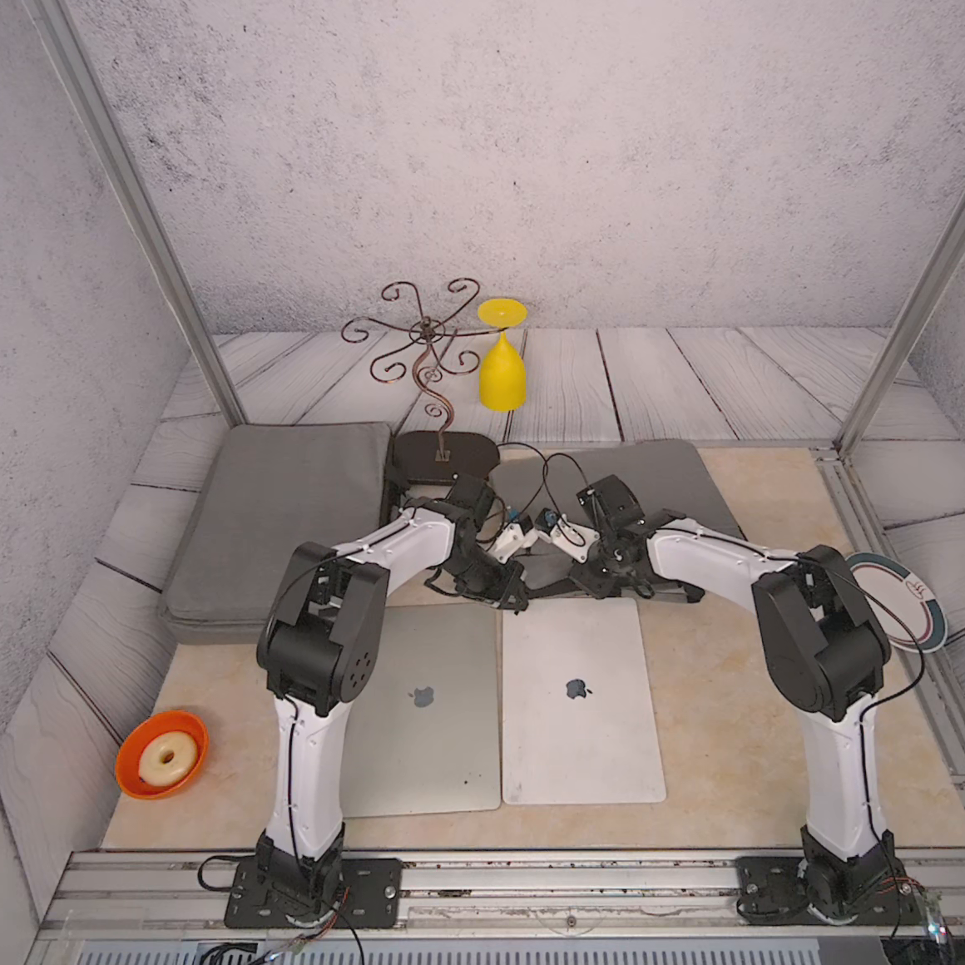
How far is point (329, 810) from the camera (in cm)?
64.7
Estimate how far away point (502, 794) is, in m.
0.81
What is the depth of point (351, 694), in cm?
56.4
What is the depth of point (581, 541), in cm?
89.9
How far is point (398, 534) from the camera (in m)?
0.67
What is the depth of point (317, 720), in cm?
57.0
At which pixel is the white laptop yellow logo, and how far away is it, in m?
(580, 723), 0.870 m
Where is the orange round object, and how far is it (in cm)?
(160, 752), 82.2 cm
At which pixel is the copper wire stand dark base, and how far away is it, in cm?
(443, 455), 119.2 cm
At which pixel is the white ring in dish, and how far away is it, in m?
(157, 772), 0.809 m
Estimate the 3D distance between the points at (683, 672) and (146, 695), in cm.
79.5
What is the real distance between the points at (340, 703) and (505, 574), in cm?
36.4
